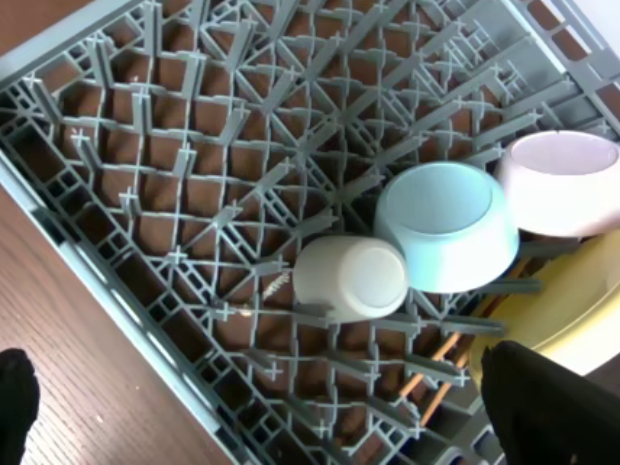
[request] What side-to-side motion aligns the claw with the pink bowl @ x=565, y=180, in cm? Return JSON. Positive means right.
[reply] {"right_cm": 26.1}
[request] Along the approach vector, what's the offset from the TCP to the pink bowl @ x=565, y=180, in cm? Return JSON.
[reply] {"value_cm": 28.8}
